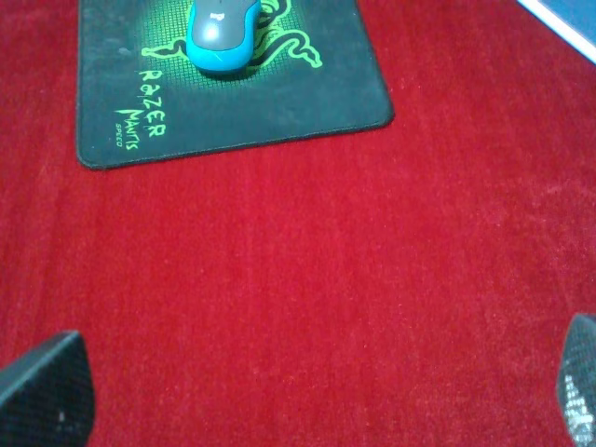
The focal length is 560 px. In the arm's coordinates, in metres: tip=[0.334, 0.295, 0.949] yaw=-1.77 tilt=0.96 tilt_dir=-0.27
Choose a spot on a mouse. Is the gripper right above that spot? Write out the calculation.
Mouse: pixel (222, 35)
Going straight down, the gripper lands: below the image
Error right in the image ≈ -0.048 m
Error up in the image ≈ 0.325 m
Image right, in the arm's axes = (cos(yaw), sin(yaw)) = (cos(-1.77), sin(-1.77)) = (-0.198, -0.980)
Image up, in the arm's axes = (-sin(yaw), cos(yaw)) = (0.980, -0.198)
Move = error right * image right + error up * image up = -0.048 * (-0.198, -0.980) + 0.325 * (0.980, -0.198) = (0.328, -0.017) m
Goal = tip + move = (0.334, 0.295) + (0.328, -0.017) = (0.662, 0.278) m
Length of the move = sqrt(0.328^2 + (-0.017)^2) = 0.328 m
Lined up (within 0.02 m)? 0.328 >= 0.02, so no
